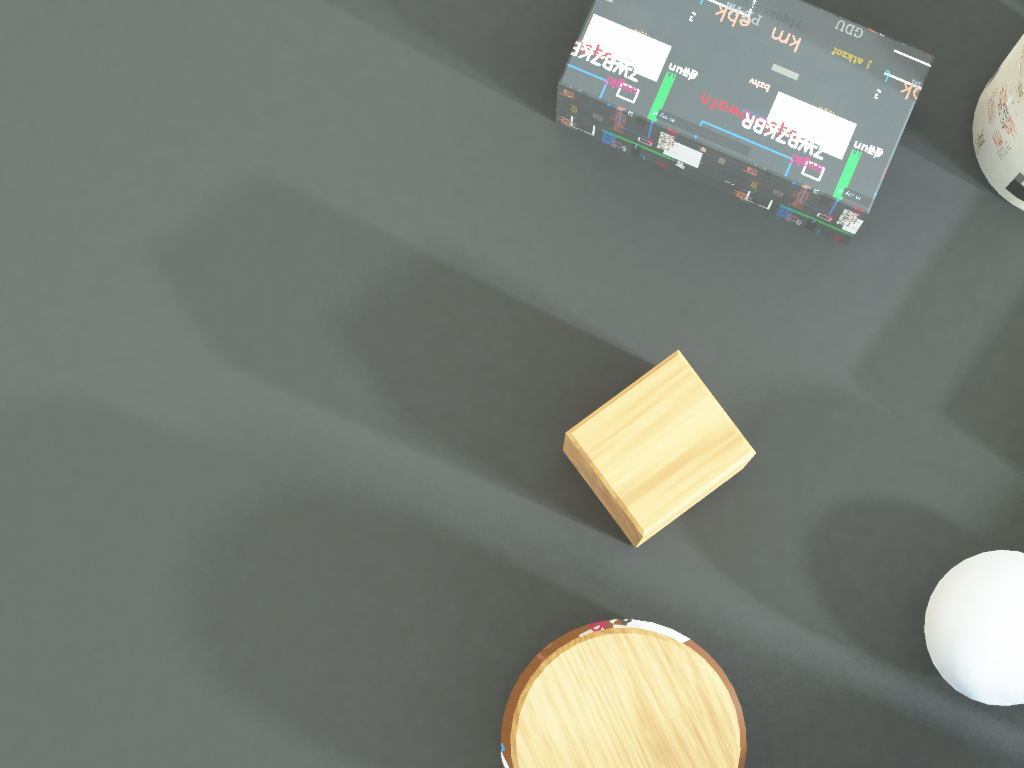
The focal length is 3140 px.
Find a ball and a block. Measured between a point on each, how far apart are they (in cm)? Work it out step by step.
Ball: at (980, 627), depth ≈ 112.2 cm
Block: at (657, 448), depth ≈ 111.0 cm
Difference in the image plane ≈ 13.3 cm
Depth difference = 112.2 - 111.0 = 1.2 cm
Total distance = sqrt(difference in the image plane^2 + depth difference^2) = sqrt(13.3^2 + 1.2^2) = 13.4 cm
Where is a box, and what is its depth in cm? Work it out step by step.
Location: (748, 100)
Edges: (585, 22), (893, 151)
Size in the image = sqrt((893 - 585)^2 + (151 - 22)^2) = 334 px
Actual size ≈ 11.9 cm
Distance = focal length * actual size / size in the image = 3140 * 11.9 / 334 = 111.9 cm
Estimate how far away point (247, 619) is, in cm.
117.7
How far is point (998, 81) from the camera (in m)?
1.133
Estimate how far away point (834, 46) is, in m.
1.124
